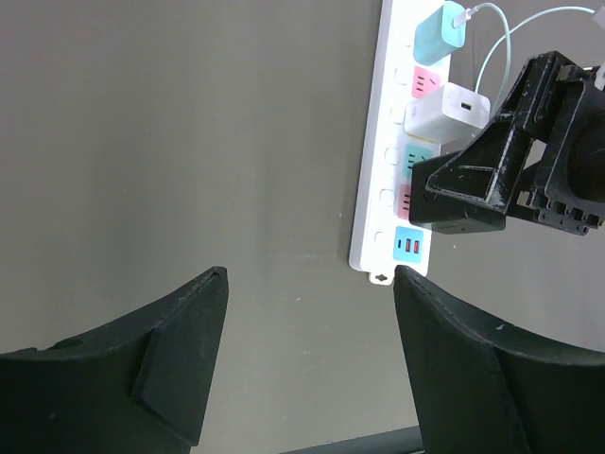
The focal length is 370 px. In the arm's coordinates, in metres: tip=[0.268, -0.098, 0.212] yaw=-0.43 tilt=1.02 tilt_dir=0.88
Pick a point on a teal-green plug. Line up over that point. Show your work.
Teal-green plug: at (440, 30)
Where the gripper would land: (229, 268)
Error right in the image ≈ 0.178 m
Error up in the image ≈ 0.220 m
Image right, in the arm's axes = (cos(yaw), sin(yaw)) = (cos(-0.43), sin(-0.43)) = (0.909, -0.417)
Image up, in the arm's axes = (-sin(yaw), cos(yaw)) = (0.417, 0.909)
Move = error right × image right + error up × image up = 0.178 × (0.909, -0.417) + 0.220 × (0.417, 0.909) = (0.254, 0.126) m
Target = tip + move = (0.268, -0.098) + (0.254, 0.126) = (0.522, 0.028) m
Distance to move = √(0.254² + 0.126²) = 0.284 m
Lined up already (within 0.02 m)? 0.284 ≥ 0.02, so no
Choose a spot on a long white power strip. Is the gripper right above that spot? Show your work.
Long white power strip: at (383, 170)
Where the gripper would land: (229, 268)
Error right in the image ≈ 0.141 m
Error up in the image ≈ 0.095 m
Image right, in the arm's axes = (cos(yaw), sin(yaw)) = (cos(-0.43), sin(-0.43)) = (0.909, -0.417)
Image up, in the arm's axes = (-sin(yaw), cos(yaw)) = (0.417, 0.909)
Move = error right × image right + error up × image up = 0.141 × (0.909, -0.417) + 0.095 × (0.417, 0.909) = (0.168, 0.028) m
Target = tip + move = (0.268, -0.098) + (0.168, 0.028) = (0.436, -0.070) m
Distance to move = √(0.168² + 0.028²) = 0.170 m
Lined up (within 0.02 m)? 0.170 ≥ 0.02, so no
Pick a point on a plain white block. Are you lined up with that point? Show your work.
Plain white block: at (444, 112)
Where the gripper would land: (229, 268)
Error right in the image ≈ 0.167 m
Error up in the image ≈ 0.135 m
Image right, in the arm's axes = (cos(yaw), sin(yaw)) = (cos(-0.43), sin(-0.43)) = (0.909, -0.417)
Image up, in the arm's axes = (-sin(yaw), cos(yaw)) = (0.417, 0.909)
Move = error right × image right + error up × image up = 0.167 × (0.909, -0.417) + 0.135 × (0.417, 0.909) = (0.208, 0.053) m
Target = tip + move = (0.268, -0.098) + (0.208, 0.053) = (0.476, -0.045) m
Distance to move = √(0.208² + 0.053²) = 0.215 m
Lined up (within 0.02 m)? 0.215 ≥ 0.02, so no
